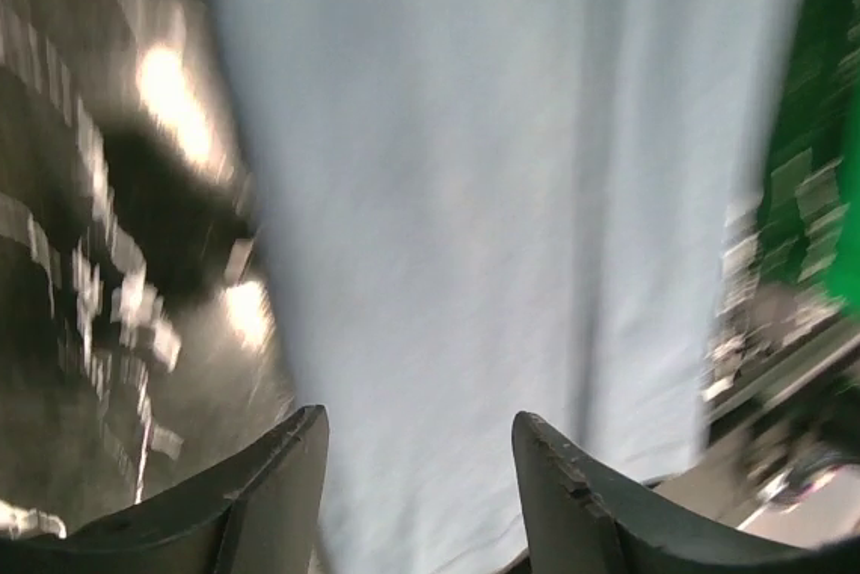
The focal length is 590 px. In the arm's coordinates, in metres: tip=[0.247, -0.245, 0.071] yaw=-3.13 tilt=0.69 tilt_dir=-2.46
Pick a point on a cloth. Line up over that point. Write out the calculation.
Cloth: at (501, 166)
Spot straight below the gripper: (324, 337)
Error right in the picture ≈ 0.067 m
Error up in the picture ≈ 0.049 m
Picture right, in the arm's axes = (cos(yaw), sin(yaw)) = (cos(-3.13), sin(-3.13)) = (-1.000, -0.012)
Picture up, in the arm's axes = (-sin(yaw), cos(yaw)) = (0.012, -1.000)
Move = error right * picture right + error up * picture up = 0.067 * (-1.000, -0.012) + 0.049 * (0.012, -1.000) = (-0.066, -0.050) m
New position = tip + move = (0.247, -0.245) + (-0.066, -0.050) = (0.181, -0.295) m
Length of the move = sqrt((-0.066)^2 + (-0.050)^2) = 0.083 m
Lined up before the move (within 0.02 m)? 0.083 >= 0.02, so no
